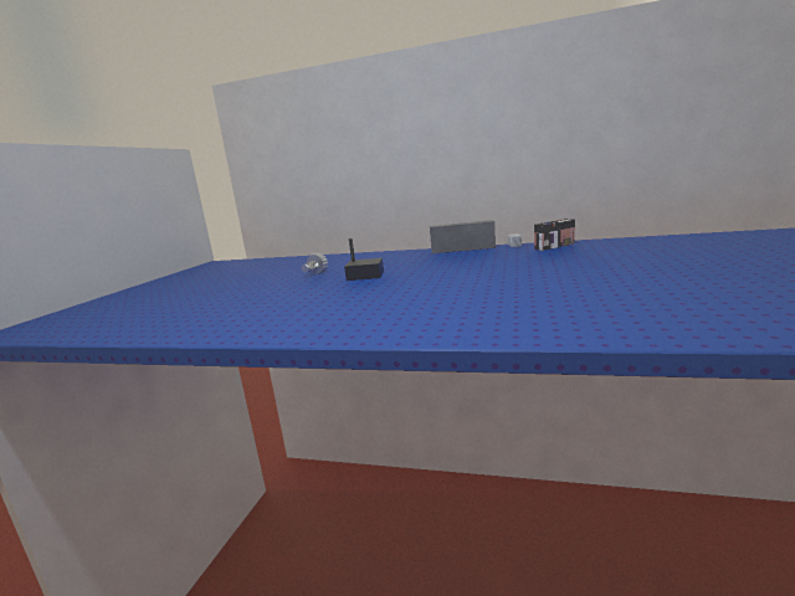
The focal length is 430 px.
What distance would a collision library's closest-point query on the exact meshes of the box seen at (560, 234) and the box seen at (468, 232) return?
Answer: Approx. 0.104 m
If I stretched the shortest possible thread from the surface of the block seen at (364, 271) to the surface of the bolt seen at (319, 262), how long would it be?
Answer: Approx. 0.072 m
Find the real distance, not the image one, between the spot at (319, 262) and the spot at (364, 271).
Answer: Approx. 0.149 m
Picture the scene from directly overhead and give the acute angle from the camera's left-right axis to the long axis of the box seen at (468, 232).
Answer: Approx. 3 degrees
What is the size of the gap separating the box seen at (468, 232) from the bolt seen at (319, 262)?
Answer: Approx. 0.270 m
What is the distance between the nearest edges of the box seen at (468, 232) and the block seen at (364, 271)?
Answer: Approx. 0.196 m
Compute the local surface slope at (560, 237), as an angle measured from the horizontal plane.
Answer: Approx. 90 degrees
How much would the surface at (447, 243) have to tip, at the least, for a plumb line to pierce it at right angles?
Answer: Approx. 90 degrees
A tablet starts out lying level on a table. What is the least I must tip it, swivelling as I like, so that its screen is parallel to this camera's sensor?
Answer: Approx. 74 degrees
